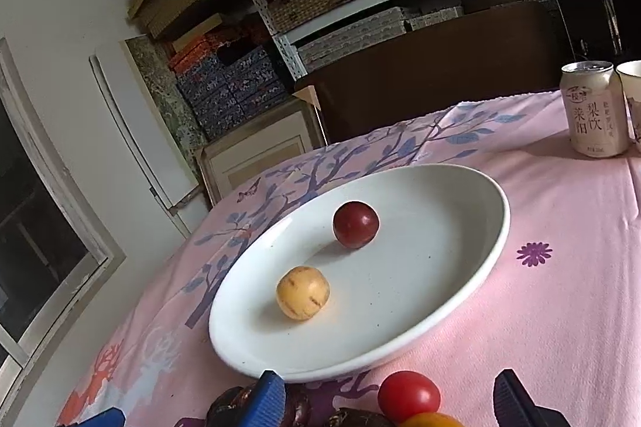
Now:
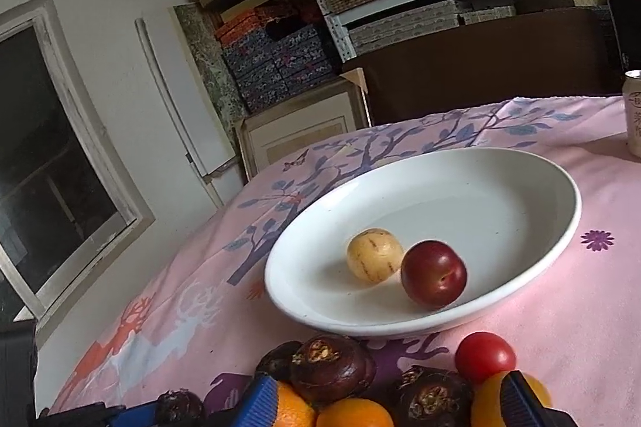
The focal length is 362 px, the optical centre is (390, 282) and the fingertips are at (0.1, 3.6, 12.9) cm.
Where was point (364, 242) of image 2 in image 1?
[285, 283]
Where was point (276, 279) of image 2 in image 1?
[217, 325]
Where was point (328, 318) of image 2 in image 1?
[263, 362]
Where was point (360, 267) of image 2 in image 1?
[286, 307]
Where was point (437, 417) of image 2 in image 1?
out of view
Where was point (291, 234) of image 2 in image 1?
[233, 276]
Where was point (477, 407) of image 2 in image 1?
out of view
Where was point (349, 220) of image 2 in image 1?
[288, 255]
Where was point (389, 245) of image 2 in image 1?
[316, 282]
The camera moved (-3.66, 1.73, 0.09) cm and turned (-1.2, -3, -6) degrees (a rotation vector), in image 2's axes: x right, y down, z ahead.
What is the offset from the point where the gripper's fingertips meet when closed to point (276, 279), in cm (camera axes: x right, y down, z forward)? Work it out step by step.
In image 1: (217, 325)
Lens distortion: too large to triangulate
Depth by eye ~ 27.6 cm
Right of the camera ~ -9.0 cm
Down from the camera ~ -0.3 cm
Offset = (right, down, depth) - fingertips = (-9.0, -0.3, 27.6) - (0.1, 3.6, 12.9) = (-9.1, -3.9, 14.7) cm
Between the fingers? no
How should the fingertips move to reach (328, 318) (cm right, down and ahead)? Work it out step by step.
In image 1: (263, 362)
Lens distortion: too large to triangulate
Depth by eye ~ 24.5 cm
Right of the camera = (x - centre x) * depth / focal length = (328 - 390) * 24.5 / 362 = -4.2 cm
Down from the camera = (y - centre y) * depth / focal length = (318 - 282) * 24.5 / 362 = 2.4 cm
Offset = (right, down, depth) - fingertips = (-4.2, 2.4, 24.5) - (0.1, 3.6, 12.9) = (-4.3, -1.2, 11.6) cm
Between the fingers? no
